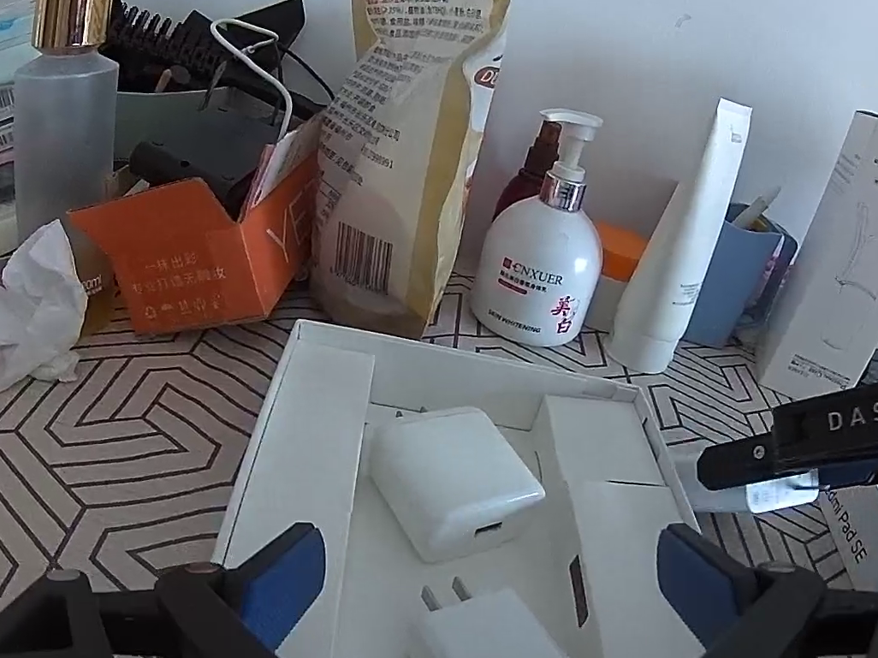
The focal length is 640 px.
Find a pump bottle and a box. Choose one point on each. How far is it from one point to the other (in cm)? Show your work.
Pump bottle: at (542, 251), depth ≈ 37.4 cm
Box: at (874, 220), depth ≈ 36.5 cm
Difference in the image plane ≈ 23.1 cm
Depth difference = 37.4 − 36.5 = 0.9 cm
Distance = √(difference in the image plane² + depth difference²) = √(23.1² + 0.9²) = 23.1 cm
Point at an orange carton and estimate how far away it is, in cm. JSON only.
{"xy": [189, 266], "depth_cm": 29.0}
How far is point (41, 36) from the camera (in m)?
0.21
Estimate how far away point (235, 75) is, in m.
0.38
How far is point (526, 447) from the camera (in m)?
0.31
